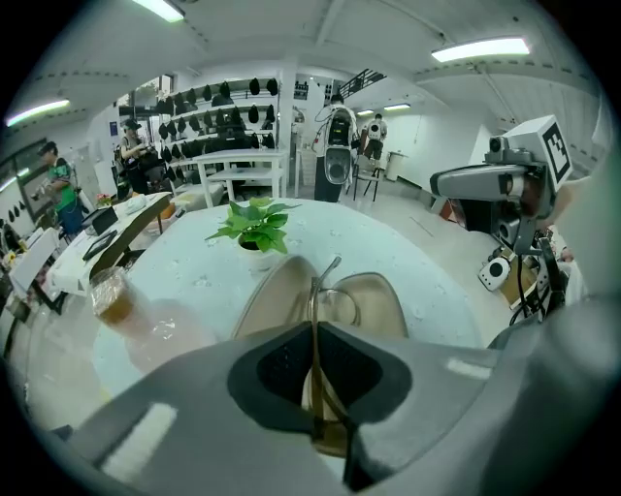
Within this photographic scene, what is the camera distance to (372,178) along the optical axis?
2.281m

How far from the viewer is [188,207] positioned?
4.428 feet

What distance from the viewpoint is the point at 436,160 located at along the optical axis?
255.8 cm

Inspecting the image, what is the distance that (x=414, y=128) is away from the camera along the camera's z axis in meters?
2.846

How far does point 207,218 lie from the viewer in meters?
0.298

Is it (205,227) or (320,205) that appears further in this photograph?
(320,205)

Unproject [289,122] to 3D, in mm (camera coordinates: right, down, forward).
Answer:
(-380, -2206, 2051)

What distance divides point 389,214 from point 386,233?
7.420ft

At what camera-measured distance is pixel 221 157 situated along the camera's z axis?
0.940 m

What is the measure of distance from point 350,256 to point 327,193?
1.947 metres

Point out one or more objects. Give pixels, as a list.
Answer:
- open tan glasses case (390, 302)

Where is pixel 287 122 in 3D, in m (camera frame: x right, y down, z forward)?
(-0.411, -2.192, 2.035)

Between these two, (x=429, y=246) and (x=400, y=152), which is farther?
(x=400, y=152)

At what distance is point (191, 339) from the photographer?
116 millimetres

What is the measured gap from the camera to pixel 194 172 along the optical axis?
2.021 meters

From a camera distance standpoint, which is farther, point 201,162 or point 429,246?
point 429,246

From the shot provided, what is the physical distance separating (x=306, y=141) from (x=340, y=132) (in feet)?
9.708

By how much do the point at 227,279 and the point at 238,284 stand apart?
0.019m
